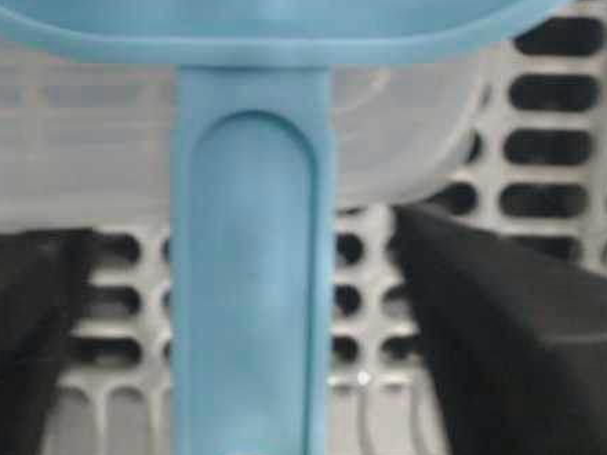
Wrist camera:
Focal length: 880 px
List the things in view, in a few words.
Blue plastic item, translucent plastic piece, slotted surface, dark gripper fingers
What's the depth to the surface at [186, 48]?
The camera is 12.7cm from the surface at [186, 48].
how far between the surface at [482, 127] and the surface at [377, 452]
Roughly 9.0cm.
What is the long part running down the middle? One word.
Handle
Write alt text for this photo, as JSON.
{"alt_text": "A light-blue plastic item with a recessed handle, above a slotted pale surface and a translucent piece, between two dark gripper fingers"}
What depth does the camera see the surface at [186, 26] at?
Its depth is about 12.9cm.
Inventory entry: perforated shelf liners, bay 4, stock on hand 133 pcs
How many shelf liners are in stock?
There are 133 pieces in stock.
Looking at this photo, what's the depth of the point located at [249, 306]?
Approximately 14.0cm.
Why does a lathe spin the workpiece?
It spins the workpiece so a cutting tool can shape it evenly all the way around.
